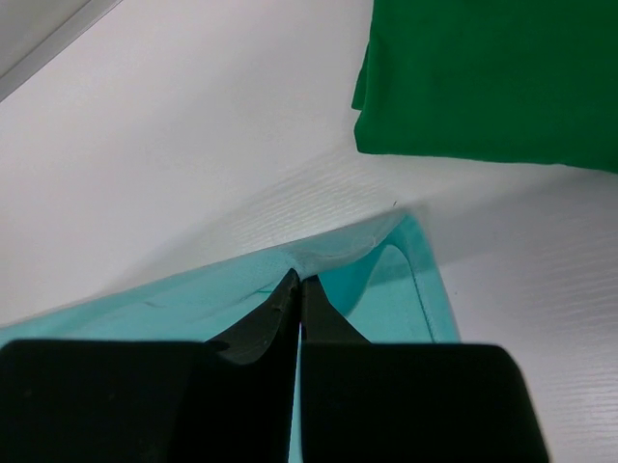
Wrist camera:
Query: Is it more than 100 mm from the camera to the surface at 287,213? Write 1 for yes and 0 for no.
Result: 1
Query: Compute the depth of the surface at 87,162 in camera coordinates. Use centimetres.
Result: 33.6
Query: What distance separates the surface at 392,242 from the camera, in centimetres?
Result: 22.8
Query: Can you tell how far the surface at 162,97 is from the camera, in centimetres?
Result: 29.9
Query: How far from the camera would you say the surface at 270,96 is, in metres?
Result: 0.260
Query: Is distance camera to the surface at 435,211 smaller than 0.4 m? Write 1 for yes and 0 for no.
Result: 1
